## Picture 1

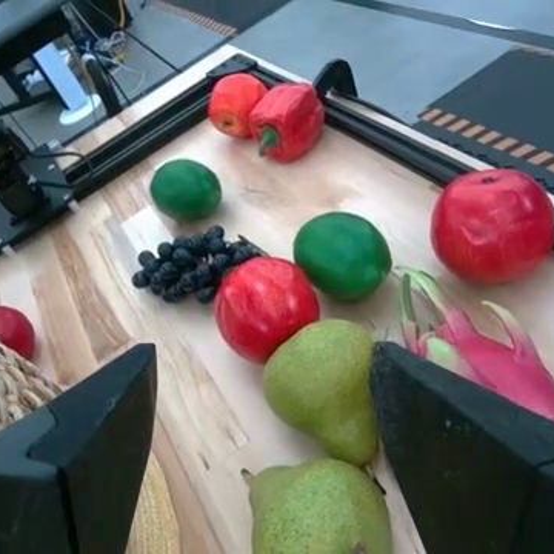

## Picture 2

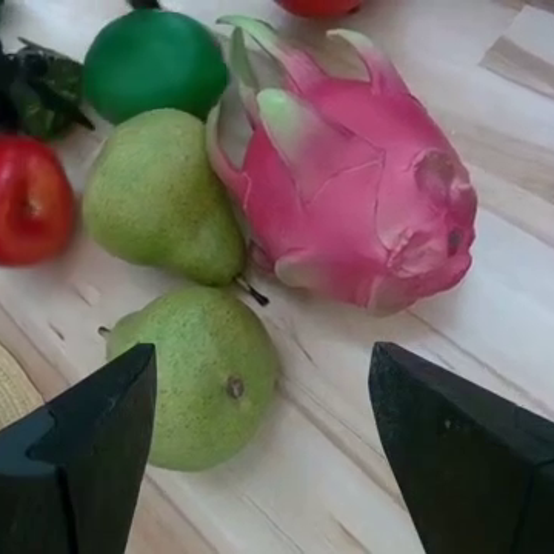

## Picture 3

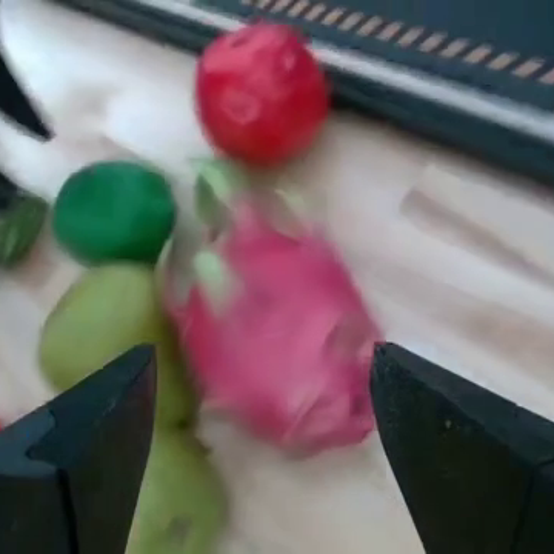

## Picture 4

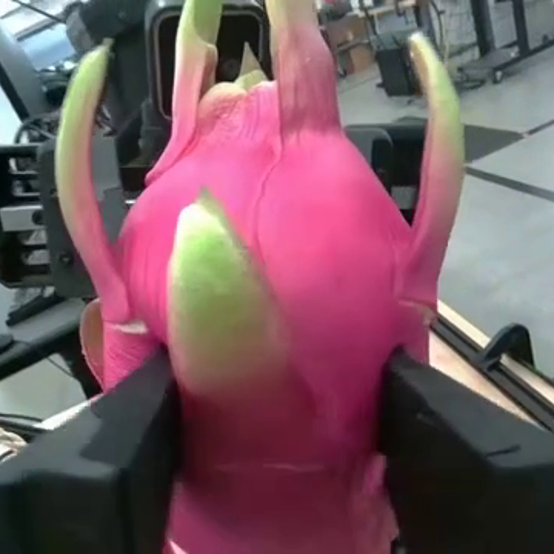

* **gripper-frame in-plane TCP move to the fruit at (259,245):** left by 0.1 inches, then up by 1.2 inches
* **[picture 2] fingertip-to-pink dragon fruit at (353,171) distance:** 3.8 inches
